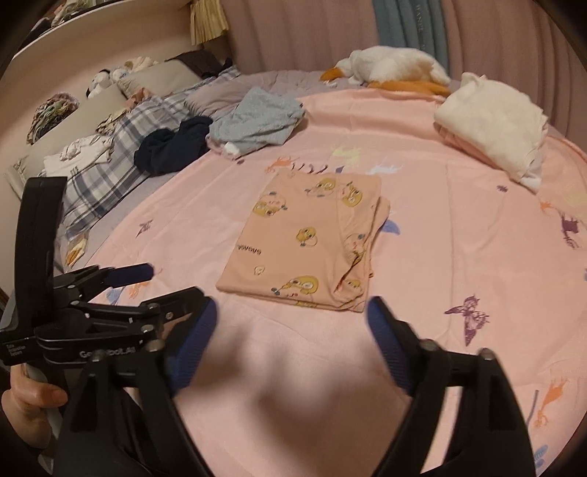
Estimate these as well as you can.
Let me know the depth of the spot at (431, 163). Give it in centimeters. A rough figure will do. approximately 36 cm
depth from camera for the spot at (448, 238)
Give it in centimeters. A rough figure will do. approximately 24 cm
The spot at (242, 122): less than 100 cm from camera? yes
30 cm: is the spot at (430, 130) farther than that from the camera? yes
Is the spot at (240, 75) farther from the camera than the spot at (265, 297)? yes
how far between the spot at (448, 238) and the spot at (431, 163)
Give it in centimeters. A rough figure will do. approximately 20 cm
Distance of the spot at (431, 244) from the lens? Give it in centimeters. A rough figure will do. approximately 24 cm
